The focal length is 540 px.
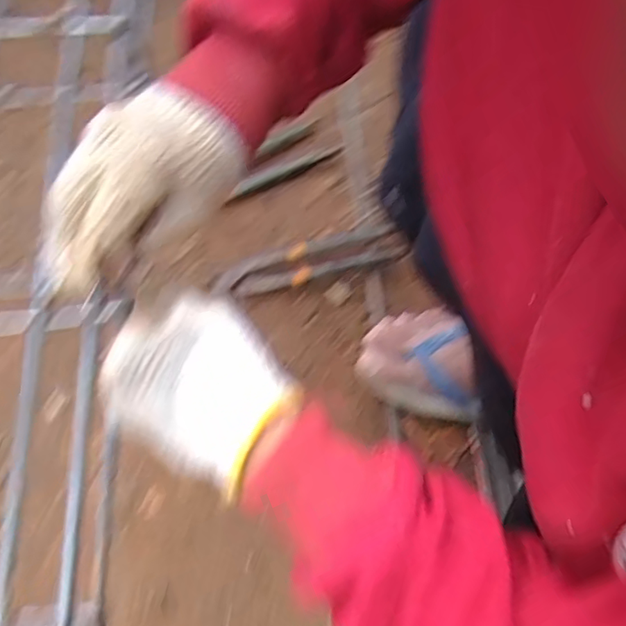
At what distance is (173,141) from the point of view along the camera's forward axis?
27.5 cm

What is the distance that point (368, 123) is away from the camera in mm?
674

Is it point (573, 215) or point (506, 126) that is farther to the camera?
point (506, 126)

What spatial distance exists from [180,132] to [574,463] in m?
0.240

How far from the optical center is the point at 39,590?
0.499m

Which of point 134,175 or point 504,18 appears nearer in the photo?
point 504,18

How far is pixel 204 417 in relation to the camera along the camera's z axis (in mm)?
262

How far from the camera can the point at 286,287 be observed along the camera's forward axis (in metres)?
0.603

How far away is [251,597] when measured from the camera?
505 mm

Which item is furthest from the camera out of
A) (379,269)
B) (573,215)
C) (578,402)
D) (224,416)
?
(379,269)

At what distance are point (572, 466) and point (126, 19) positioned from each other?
0.410m

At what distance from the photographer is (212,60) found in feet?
0.987

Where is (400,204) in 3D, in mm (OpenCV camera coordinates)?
(46, -57, 285)

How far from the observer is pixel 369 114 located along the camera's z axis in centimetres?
67.4

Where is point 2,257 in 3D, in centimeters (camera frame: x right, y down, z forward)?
(-35.7, -6.4, 62.3)

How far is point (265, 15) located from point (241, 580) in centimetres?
46.6

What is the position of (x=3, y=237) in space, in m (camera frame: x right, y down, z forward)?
(-0.350, -0.086, 0.613)

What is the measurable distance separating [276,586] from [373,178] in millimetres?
463

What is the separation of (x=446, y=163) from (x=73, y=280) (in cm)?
19.8

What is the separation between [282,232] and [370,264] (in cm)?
10.9

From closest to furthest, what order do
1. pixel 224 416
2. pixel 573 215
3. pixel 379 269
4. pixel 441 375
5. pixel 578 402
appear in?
1. pixel 573 215
2. pixel 578 402
3. pixel 224 416
4. pixel 441 375
5. pixel 379 269

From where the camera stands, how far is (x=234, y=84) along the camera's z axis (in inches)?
11.66

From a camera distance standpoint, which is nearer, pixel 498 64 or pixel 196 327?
pixel 498 64
